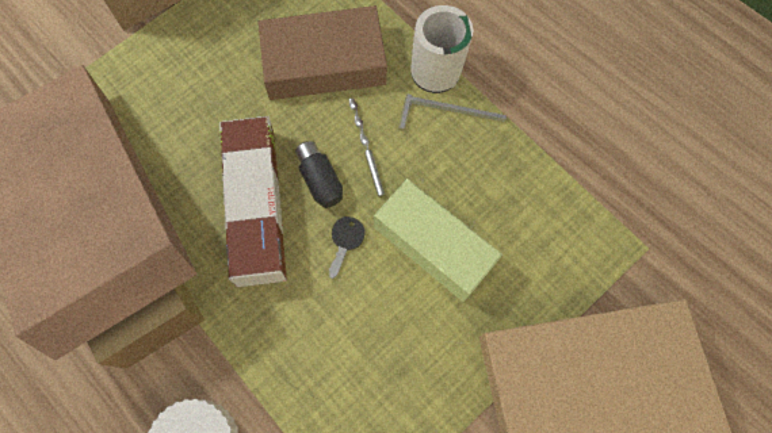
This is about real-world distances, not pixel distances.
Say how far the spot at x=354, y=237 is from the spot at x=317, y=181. 0.043 meters
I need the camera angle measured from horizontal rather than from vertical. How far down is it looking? 73 deg
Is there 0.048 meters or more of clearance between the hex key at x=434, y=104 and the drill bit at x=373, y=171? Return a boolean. False
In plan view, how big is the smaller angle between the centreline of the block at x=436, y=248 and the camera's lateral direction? 40 deg
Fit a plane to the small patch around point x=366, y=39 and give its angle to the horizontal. 0 deg
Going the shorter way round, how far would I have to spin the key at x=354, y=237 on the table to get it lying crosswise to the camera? 62 deg
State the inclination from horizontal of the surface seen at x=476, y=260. 0 deg
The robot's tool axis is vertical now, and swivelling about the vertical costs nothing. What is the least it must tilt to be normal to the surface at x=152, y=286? 72 deg
